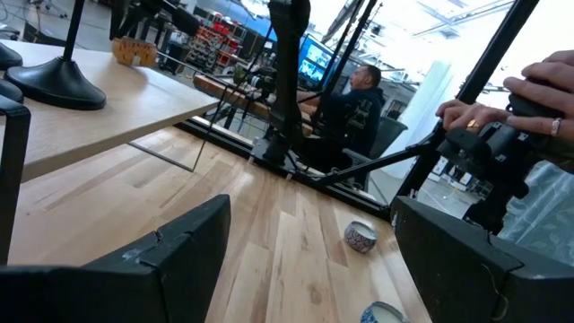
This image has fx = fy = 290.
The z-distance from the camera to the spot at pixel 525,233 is 83.4 inches.
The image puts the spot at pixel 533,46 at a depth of 140.1 inches.
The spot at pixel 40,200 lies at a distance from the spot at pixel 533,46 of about 191.4 inches.
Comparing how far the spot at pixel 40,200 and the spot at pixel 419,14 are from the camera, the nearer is the spot at pixel 40,200.
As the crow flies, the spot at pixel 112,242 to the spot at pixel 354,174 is 23.4 inches.
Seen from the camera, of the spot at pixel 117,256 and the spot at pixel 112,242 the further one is the spot at pixel 112,242.
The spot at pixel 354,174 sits 30.7 inches from the camera.
